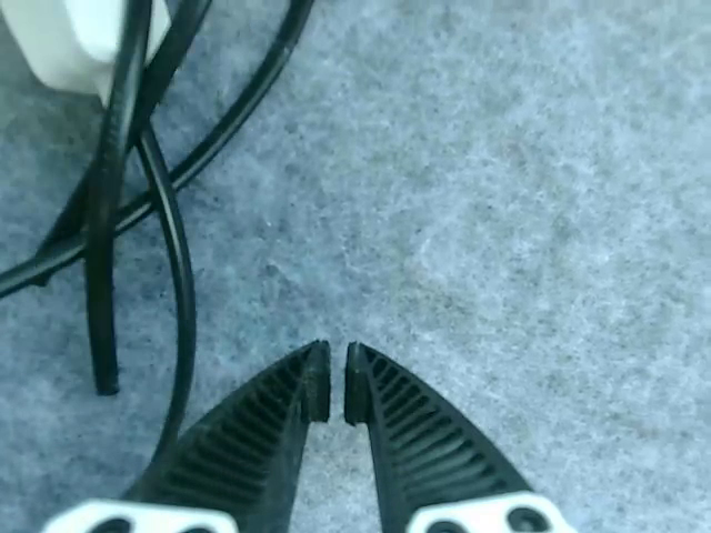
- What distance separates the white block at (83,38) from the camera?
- Roughly 0.098 m.
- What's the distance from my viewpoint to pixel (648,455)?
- Roughly 0.142 m.
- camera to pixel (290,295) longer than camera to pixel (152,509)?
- Yep.
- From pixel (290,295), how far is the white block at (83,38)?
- Roughly 0.071 m.
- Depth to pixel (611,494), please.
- Roughly 0.141 m.
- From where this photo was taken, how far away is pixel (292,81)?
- Roughly 0.131 m.
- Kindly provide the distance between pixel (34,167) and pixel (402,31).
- Roughly 0.100 m.
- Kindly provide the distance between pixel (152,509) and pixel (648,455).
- Roughly 0.132 m.
